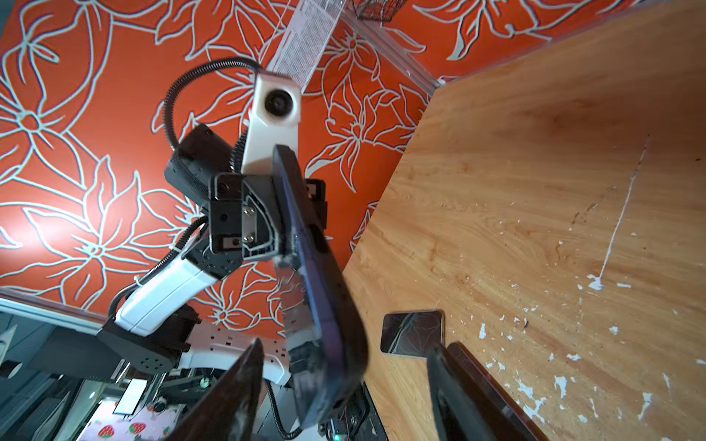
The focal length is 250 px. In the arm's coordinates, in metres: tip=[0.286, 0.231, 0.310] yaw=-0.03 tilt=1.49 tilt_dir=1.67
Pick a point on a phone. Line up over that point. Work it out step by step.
Phone: at (413, 331)
Spot straight below the gripper: (342, 354)
Gap right in the picture: about -0.200 m (as if seen from straight overhead; perspective puts the point's pixel right of the landing spot)
Gap up in the picture: about 0.197 m
Picture right, in the arm's axes = (cos(yaw), sin(yaw)) = (cos(-0.03), sin(-0.03)) = (1.000, -0.030)
Picture up, in the arm's axes = (-sin(yaw), cos(yaw)) = (0.030, 1.000)
Move = gap right * picture right + gap up * picture up = -0.200 * (1.000, -0.030) + 0.197 * (0.030, 1.000) = (-0.194, 0.203) m
Target = tip + move = (0.286, 0.231) + (-0.194, 0.203) = (0.092, 0.434) m
Length of the move = sqrt((-0.194)^2 + 0.203^2) = 0.281 m
Lined up already (within 0.02 m)? 0.281 >= 0.02, so no
